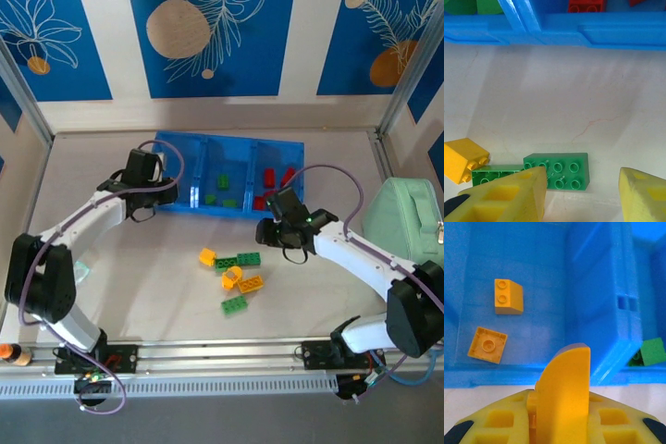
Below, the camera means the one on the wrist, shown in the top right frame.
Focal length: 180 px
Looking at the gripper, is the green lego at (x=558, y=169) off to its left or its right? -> I'm going with left.
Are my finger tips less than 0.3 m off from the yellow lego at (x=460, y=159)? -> yes
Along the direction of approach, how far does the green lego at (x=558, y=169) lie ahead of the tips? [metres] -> 0.061 m more.
